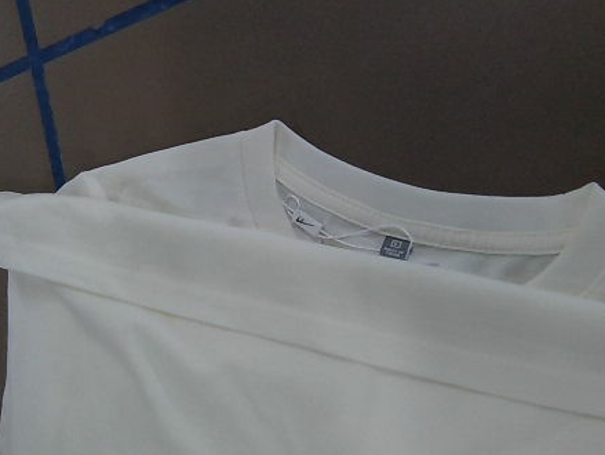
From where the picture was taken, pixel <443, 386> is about 13 inches away.
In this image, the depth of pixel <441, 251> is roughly 13 inches.
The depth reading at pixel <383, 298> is 13 inches.
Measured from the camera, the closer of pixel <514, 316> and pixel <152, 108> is pixel <514, 316>.
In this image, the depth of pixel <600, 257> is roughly 12 inches.
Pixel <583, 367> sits 12 inches from the camera.
